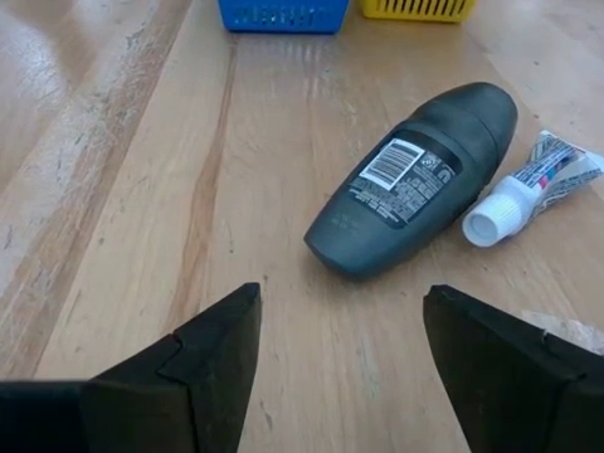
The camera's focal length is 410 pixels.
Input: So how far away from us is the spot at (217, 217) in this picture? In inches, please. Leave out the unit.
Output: 6.9
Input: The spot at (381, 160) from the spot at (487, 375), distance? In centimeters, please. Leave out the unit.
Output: 9.6
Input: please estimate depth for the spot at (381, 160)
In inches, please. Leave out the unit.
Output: 6.2
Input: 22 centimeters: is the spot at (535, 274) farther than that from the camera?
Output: no
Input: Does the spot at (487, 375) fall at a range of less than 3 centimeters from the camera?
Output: no
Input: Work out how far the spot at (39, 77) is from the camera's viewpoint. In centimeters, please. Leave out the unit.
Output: 25.3
